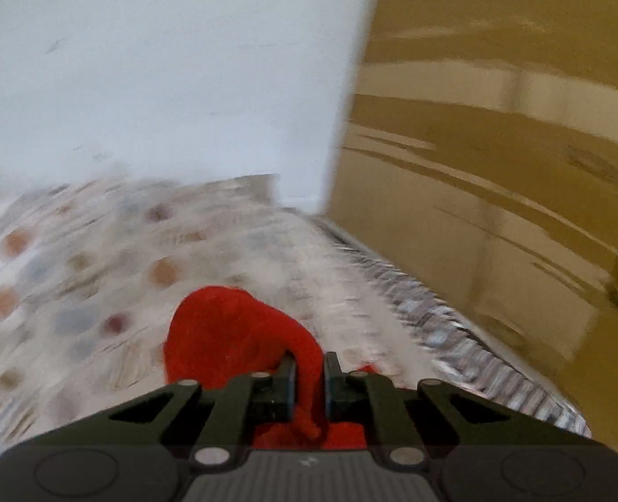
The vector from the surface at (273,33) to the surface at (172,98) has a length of 53.6cm.
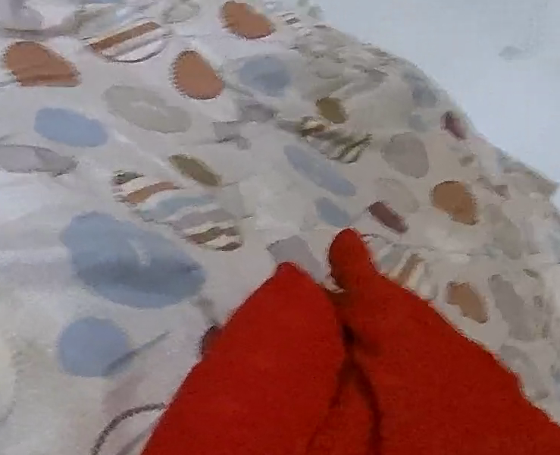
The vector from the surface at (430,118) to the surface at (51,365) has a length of 58.5cm.
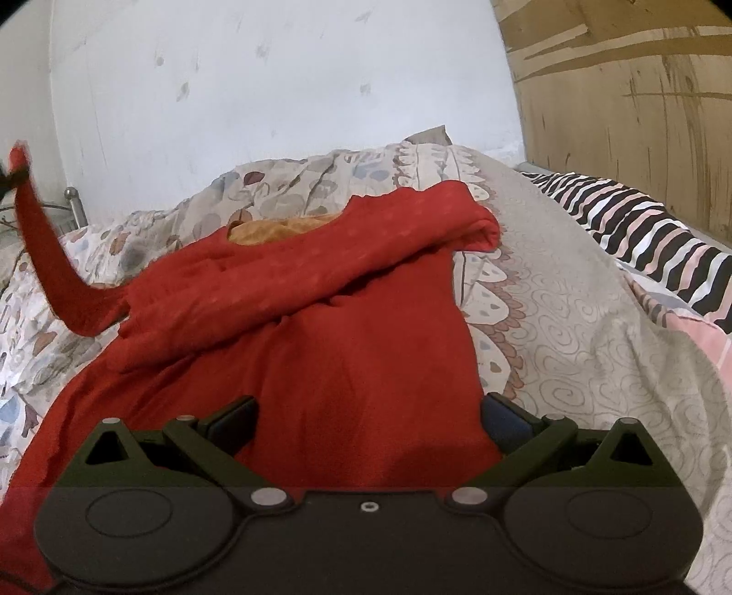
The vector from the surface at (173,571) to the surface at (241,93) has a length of 158.5cm.
